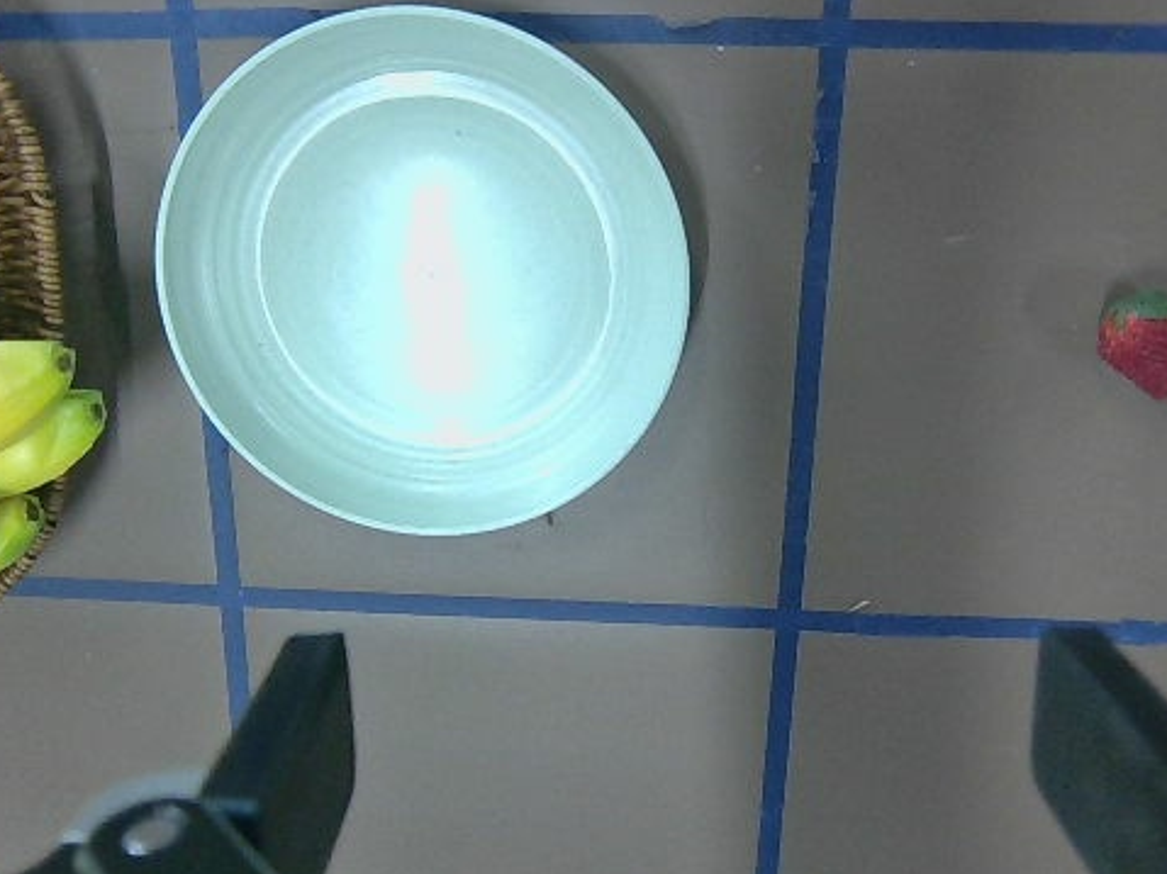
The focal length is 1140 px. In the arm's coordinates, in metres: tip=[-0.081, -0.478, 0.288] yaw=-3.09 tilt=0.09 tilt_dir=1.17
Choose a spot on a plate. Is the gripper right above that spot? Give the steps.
Plate: at (425, 244)
Where the gripper would land: (684, 277)
Error right in the image: about -0.099 m
Error up in the image: about 0.010 m
Image right, in the arm's axes = (cos(yaw), sin(yaw)) = (cos(-3.09), sin(-3.09)) = (-0.999, -0.052)
Image up, in the arm's axes = (-sin(yaw), cos(yaw)) = (0.052, -0.999)
Move = error right * image right + error up * image up = -0.099 * (-0.999, -0.052) + 0.010 * (0.052, -0.999) = (0.099, -0.005) m
New position = tip + move = (-0.081, -0.478) + (0.099, -0.005) = (0.018, -0.483) m
Length of the move = sqrt(0.099^2 + (-0.005)^2) = 0.099 m
Lined up (within 0.02 m)? 0.099 >= 0.02, so no
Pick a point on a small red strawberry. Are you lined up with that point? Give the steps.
Small red strawberry: at (1143, 329)
Where the gripper would land: (684, 277)
Error right in the image: about 0.165 m
Error up in the image: about -0.022 m
Image right, in the arm's axes = (cos(yaw), sin(yaw)) = (cos(-3.09), sin(-3.09)) = (-0.999, -0.052)
Image up, in the arm's axes = (-sin(yaw), cos(yaw)) = (0.052, -0.999)
Move = error right * image right + error up * image up = 0.165 * (-0.999, -0.052) + (-0.022) * (0.052, -0.999) = (-0.166, 0.013) m
New position = tip + move = (-0.081, -0.478) + (-0.166, 0.013) = (-0.247, -0.465) m
Length of the move = sqrt((-0.166)^2 + 0.013^2) = 0.167 m
Lined up (within 0.02 m)? 0.167 >= 0.02, so no
